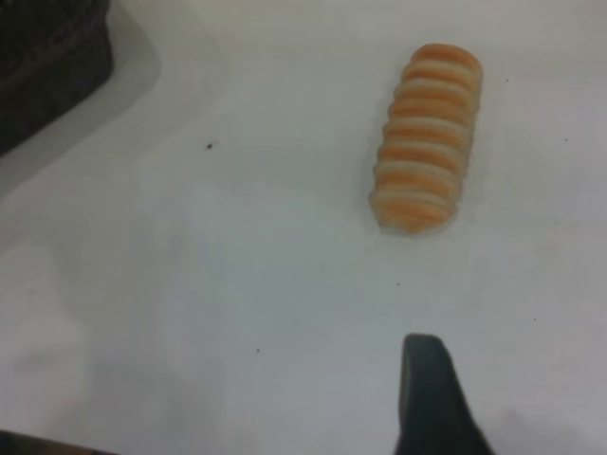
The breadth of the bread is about 6cm.
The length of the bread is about 14cm.
